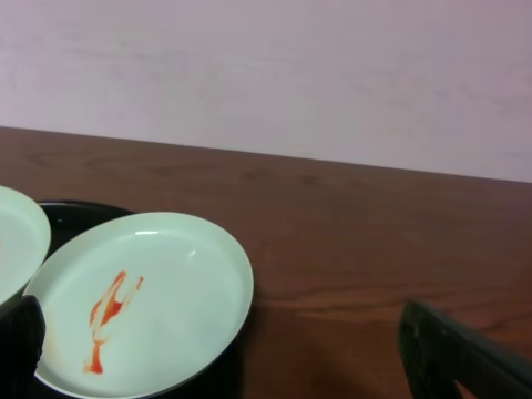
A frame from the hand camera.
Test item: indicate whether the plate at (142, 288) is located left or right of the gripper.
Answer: That's left.
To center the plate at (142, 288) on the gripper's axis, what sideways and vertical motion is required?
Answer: The gripper should go 0.064 meters left and 0.126 meters down.
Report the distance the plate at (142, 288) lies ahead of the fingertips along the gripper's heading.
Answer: Approximately 0.174 meters.
